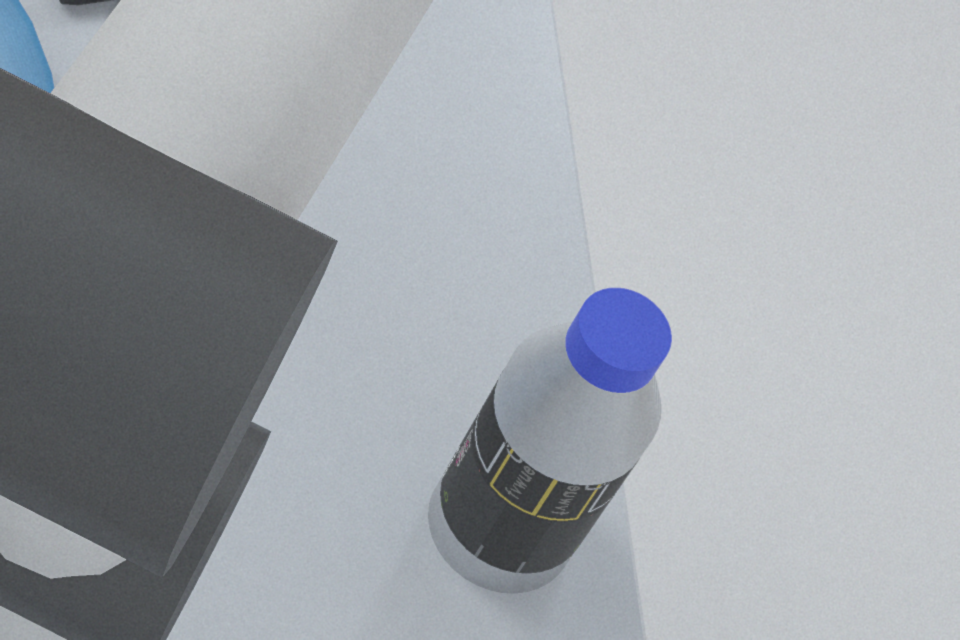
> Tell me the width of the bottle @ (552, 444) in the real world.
51 millimeters.
